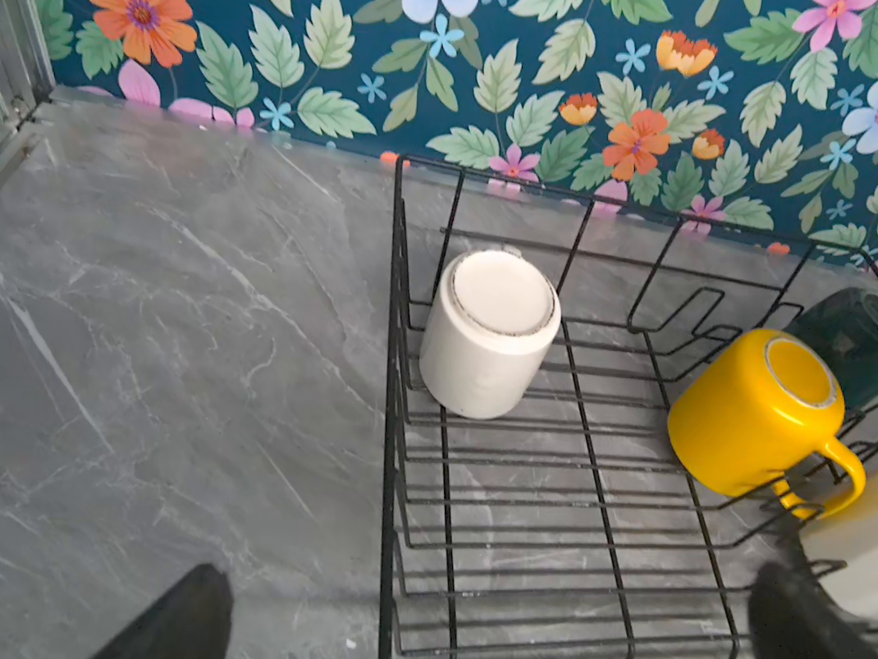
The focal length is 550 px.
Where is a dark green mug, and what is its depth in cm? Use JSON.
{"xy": [855, 328], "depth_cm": 40.5}
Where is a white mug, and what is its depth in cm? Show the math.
Pixel: (494, 322)
Endpoints: (452, 411), (519, 256)
Size in the image = sqrt((519 - 452)**2 + (411 - 256)**2) = 169 px
Real size ~ 11.1 cm
Depth = focal length * real size / size in the image = 550 * 11.1 / 169 = 36.1 cm
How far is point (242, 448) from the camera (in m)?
0.348
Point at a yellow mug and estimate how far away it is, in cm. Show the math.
Pixel: (762, 410)
Endpoints: (720, 494), (835, 379)
Size in the image = sqrt((835 - 720)**2 + (494 - 379)**2) = 163 px
Real size ~ 11.3 cm
Depth = focal length * real size / size in the image = 550 * 11.3 / 163 = 38.1 cm
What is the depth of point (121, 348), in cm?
36.6
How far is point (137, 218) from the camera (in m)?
0.437
